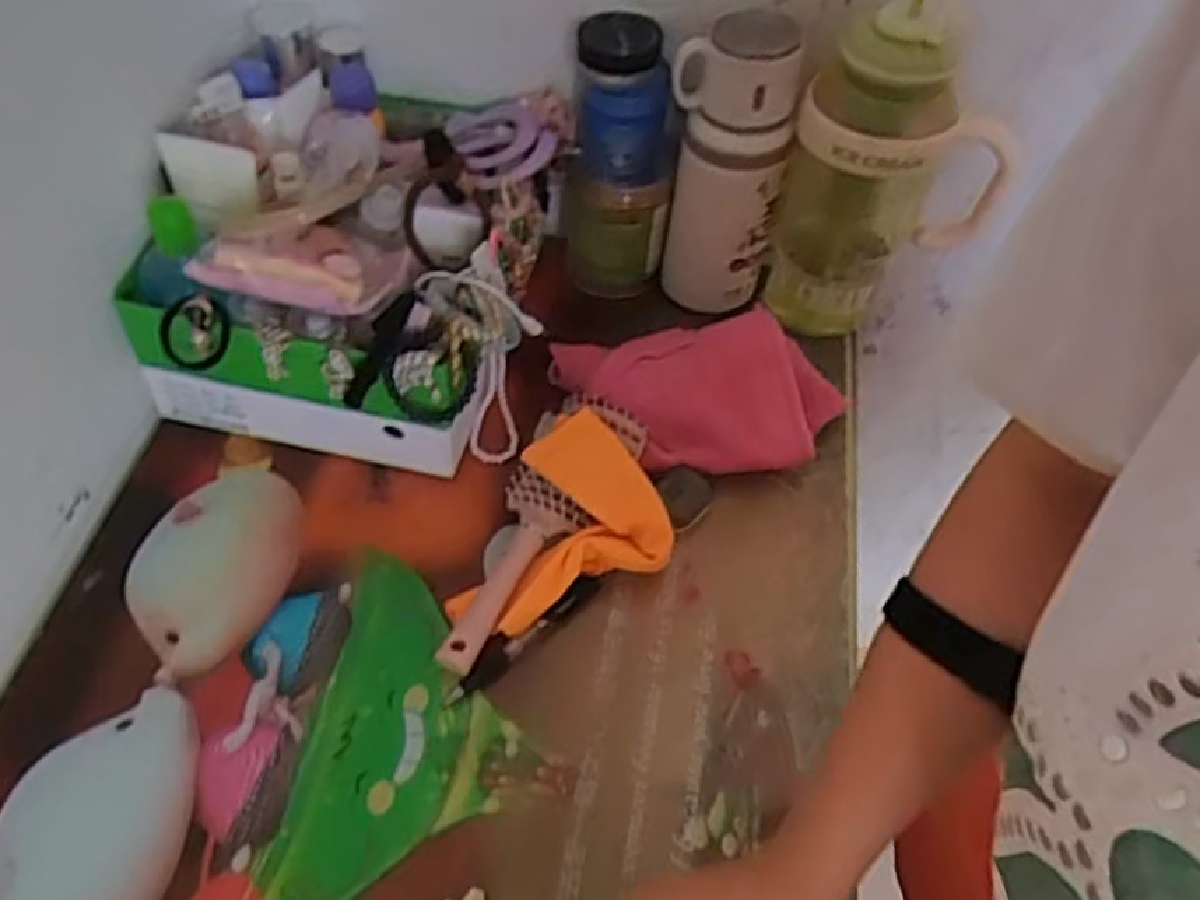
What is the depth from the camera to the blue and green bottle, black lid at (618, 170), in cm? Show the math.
Edge pixels: (627, 9), (610, 297)
True span across the line of sight ≈ 23.3 cm
Span in the image = √((627 - 610)² + (297 - 9)²) = 289 px
Focal length ≈ 960 px
Distance = focal length × true span / span in the image = 960 × 23.3 / 289 = 77.4 cm
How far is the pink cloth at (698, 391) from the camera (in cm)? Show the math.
Edge pixels: (550, 348), (845, 406)
True span across the line of sight ≈ 23.2 cm
Span in the image = √((845 - 550)² + (406 - 348)²) = 301 px
Distance = focal length × true span / span in the image = 960 × 23.2 / 301 = 74.0 cm
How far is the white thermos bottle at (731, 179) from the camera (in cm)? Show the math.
Edge pixels: (740, 10), (723, 314)
True span across the line of sight ≈ 23.9 cm
Span in the image = √((740 - 723)² + (314 - 10)²) = 304 px
Distance = focal length × true span / span in the image = 960 × 23.9 / 304 = 75.5 cm
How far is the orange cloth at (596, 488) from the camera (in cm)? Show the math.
Edge pixels: (493, 628), (674, 541)
True span across the line of sight ≈ 13.8 cm
Span in the image = √((674 - 493)² + (628 - 541)²) = 201 px
Distance = focal length × true span / span in the image = 960 × 13.8 / 201 = 65.9 cm
